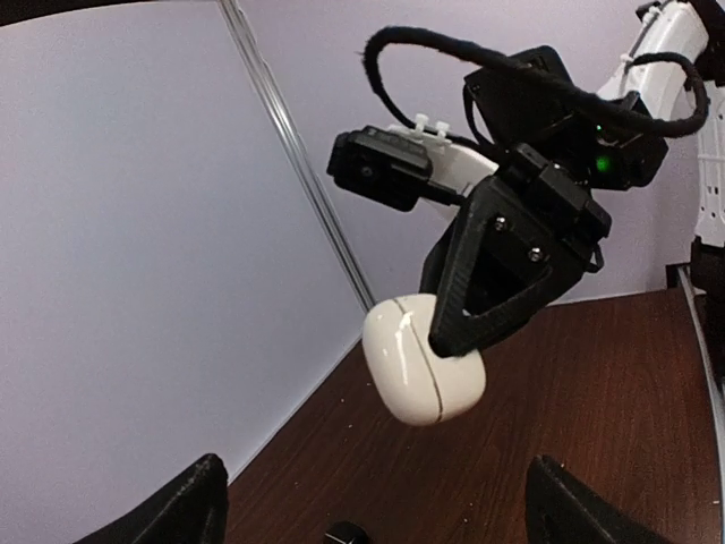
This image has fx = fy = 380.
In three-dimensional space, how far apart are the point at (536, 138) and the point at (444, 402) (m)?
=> about 0.174 m
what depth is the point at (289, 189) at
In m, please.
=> about 0.857 m
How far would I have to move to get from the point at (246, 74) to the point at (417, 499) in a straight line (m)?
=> about 0.931 m
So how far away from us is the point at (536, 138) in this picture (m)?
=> about 0.212 m
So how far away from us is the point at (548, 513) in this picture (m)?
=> about 0.076 m
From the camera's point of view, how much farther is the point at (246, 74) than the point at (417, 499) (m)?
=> about 0.374 m
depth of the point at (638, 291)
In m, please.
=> about 0.624 m
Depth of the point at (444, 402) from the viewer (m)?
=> about 0.132 m
